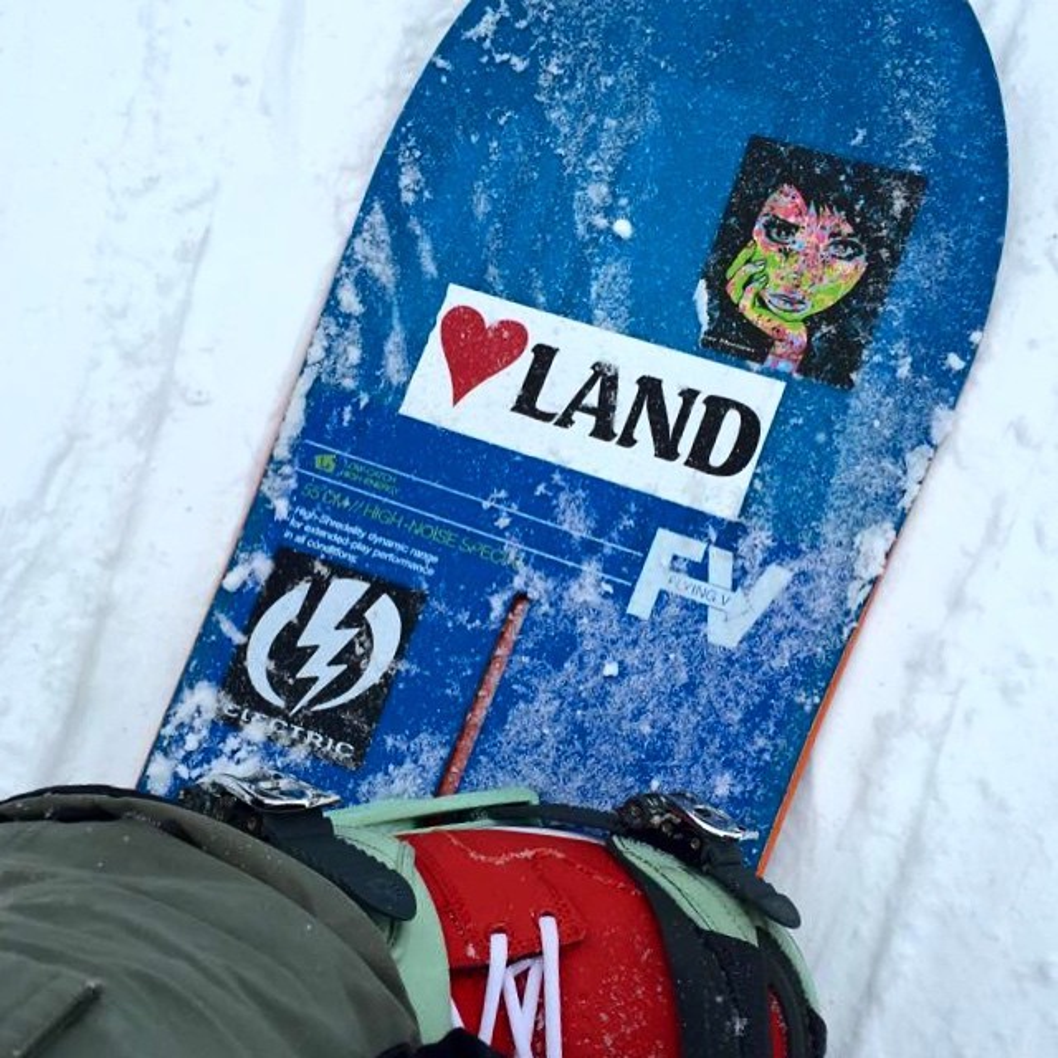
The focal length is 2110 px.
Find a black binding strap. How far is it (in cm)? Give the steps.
Location: (673, 843)
Endpoints: (488, 807), (799, 913)
Span in the image = √((799 − 488)² + (913 − 807)²) = 329 px
Actual span ≈ 13.1 cm
Distance from the camera = focal length × actual span / span in the image = 2110 × 13.1 / 329 = 84.0 cm
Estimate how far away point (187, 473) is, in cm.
96.0
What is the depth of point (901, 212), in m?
0.903
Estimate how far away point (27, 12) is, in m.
0.971
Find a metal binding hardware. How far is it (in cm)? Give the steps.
Location: (301, 834)
Endpoints: (209, 776), (414, 905)
Span in the image = √((414 − 209)² + (905 − 776)²) = 242 px
Actual span ≈ 8.6 cm
Distance from the camera = focal length × actual span / span in the image = 2110 × 8.6 / 242 = 75.0 cm
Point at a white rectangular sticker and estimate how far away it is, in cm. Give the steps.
Location: (595, 400)
Endpoints: (424, 354), (757, 450)
Span in the image = √((757 − 424)² + (450 − 354)²) = 347 px
Actual span ≈ 15.2 cm
Distance from the camera = focal length × actual span / span in the image = 2110 × 15.2 / 347 = 92.4 cm
